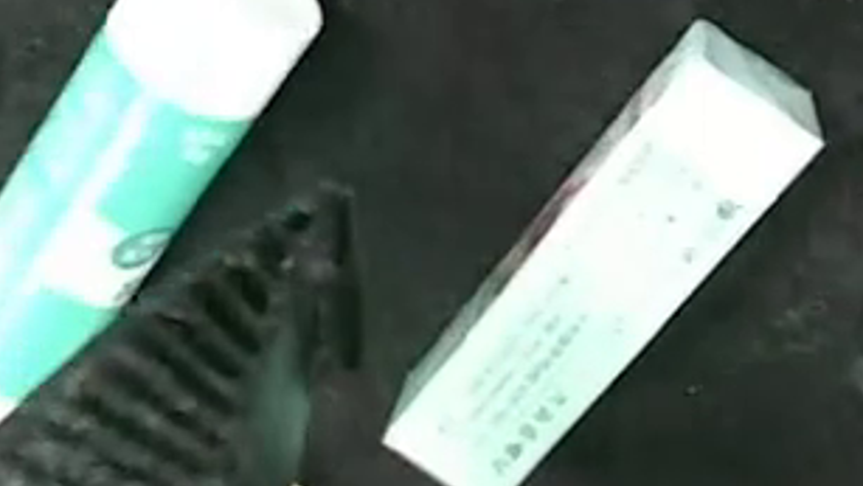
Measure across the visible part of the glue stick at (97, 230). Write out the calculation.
Physical span: about 2.0 cm
Edges: (8, 176), (152, 264)
Span in the image = sqrt((152 - 8)^2 + (264 - 176)^2) = 169 px
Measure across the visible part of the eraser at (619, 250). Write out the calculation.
Physical span: about 6.3 cm
Edges: (431, 476), (773, 66)
Span in the image = sqrt((773 - 431)^2 + (476 - 66)^2) = 534 px
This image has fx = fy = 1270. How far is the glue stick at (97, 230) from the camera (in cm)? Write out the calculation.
Depth = focal length * physical span / span in the image = 1270 * 2.0 / 169 = 15.0 cm
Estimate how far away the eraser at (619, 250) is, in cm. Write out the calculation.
Depth = focal length * physical span / span in the image = 1270 * 6.3 / 534 = 15.0 cm
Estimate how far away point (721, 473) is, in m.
0.163
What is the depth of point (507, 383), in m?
0.145
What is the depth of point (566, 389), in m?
0.144
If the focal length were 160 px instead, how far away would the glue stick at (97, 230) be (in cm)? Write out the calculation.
Depth = focal length * physical span / span in the image = 160 * 2.0 / 169 = 1.9 cm
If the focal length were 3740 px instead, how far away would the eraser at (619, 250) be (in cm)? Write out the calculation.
Depth = focal length * physical span / span in the image = 3740 * 6.3 / 534 = 44.1 cm
